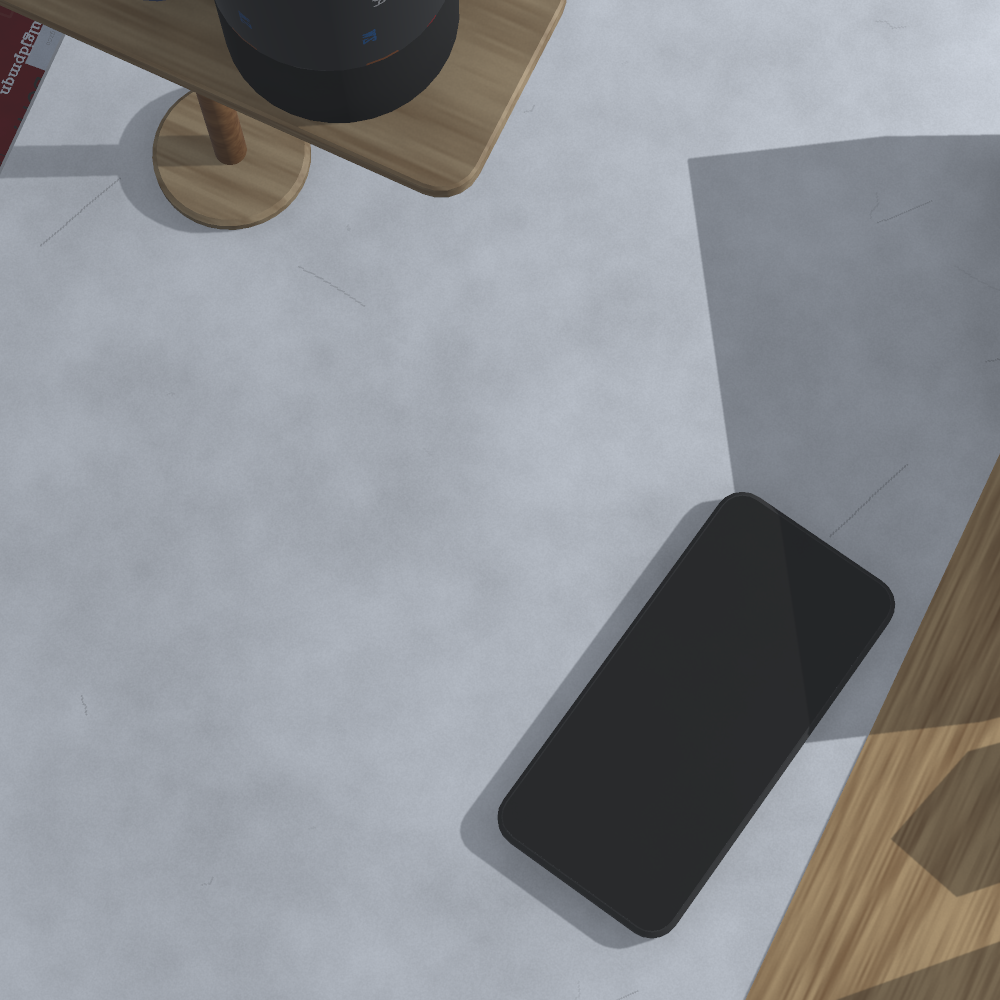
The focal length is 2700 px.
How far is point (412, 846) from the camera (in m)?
0.989
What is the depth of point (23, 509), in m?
1.025
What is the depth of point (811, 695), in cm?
99.2
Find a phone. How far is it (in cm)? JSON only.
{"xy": [695, 714], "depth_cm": 99.1}
